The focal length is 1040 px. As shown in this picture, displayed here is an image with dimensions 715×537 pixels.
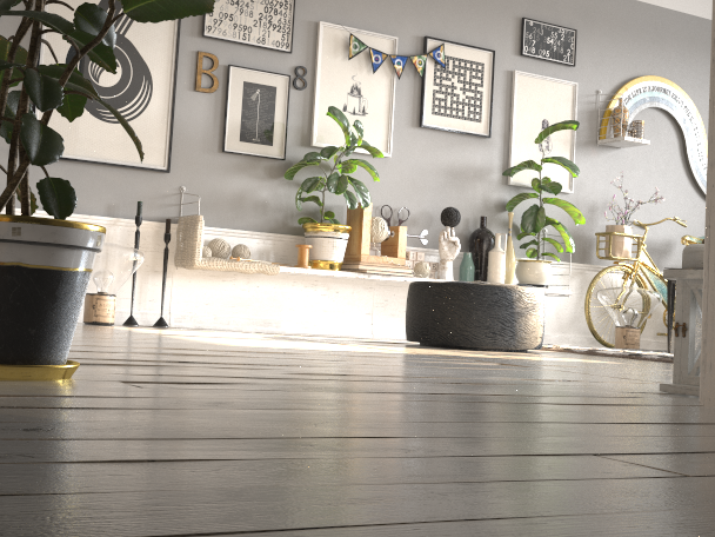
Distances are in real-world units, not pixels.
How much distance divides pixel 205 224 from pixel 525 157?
2454 millimetres

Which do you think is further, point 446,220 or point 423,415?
point 446,220

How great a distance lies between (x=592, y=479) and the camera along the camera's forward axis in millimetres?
1139

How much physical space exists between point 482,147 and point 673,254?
195 centimetres

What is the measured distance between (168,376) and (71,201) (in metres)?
0.48

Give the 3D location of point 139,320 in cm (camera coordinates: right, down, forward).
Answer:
(-124, 30, 586)

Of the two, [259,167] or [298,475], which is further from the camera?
[259,167]

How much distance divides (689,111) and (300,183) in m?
3.46

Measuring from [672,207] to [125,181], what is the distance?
171 inches

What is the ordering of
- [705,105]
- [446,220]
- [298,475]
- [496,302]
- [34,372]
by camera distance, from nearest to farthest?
1. [298,475]
2. [34,372]
3. [496,302]
4. [446,220]
5. [705,105]

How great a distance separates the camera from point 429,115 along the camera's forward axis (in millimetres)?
6890

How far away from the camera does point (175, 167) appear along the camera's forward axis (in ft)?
19.6

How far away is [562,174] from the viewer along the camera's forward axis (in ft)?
24.6

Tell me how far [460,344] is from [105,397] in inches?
147

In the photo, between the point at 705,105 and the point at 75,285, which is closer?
the point at 75,285

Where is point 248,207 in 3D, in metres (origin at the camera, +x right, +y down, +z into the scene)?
(-0.66, -0.37, 6.23)

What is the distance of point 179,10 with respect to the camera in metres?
2.02

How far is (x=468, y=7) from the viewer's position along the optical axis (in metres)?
7.09

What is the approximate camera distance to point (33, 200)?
2100 mm

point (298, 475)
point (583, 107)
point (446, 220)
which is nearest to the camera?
point (298, 475)

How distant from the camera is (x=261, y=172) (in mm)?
6274

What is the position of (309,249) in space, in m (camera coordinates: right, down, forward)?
(-0.29, -0.12, 6.21)

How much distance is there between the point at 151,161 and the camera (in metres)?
5.89
